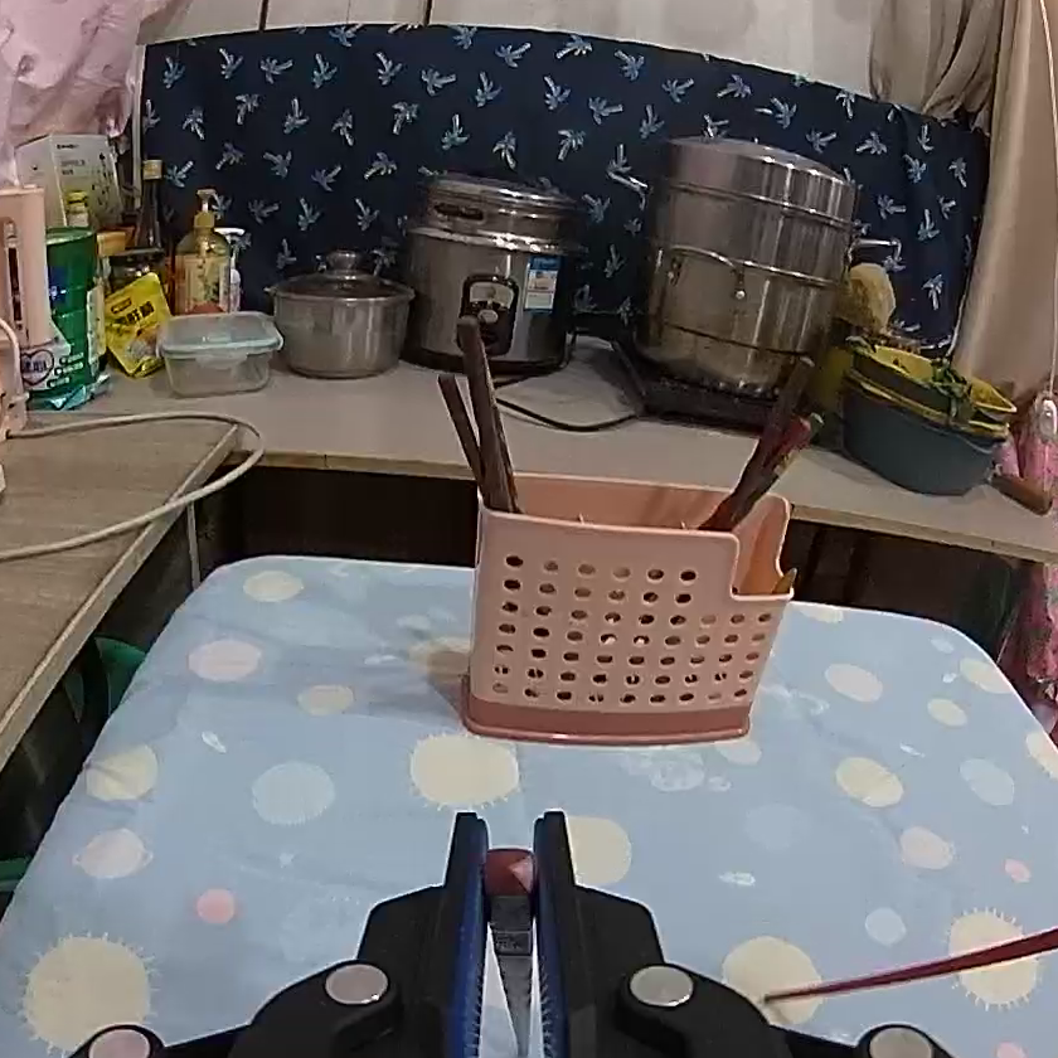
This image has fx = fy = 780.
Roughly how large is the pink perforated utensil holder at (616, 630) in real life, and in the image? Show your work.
True span ≈ 15.8 cm
Opposite edges: (618, 743), (641, 483)
Span in pixels = √((641 − 618)² + (743 − 483)²) = 261 px
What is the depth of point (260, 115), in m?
1.008
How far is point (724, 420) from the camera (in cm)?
94.9
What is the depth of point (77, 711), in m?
0.654
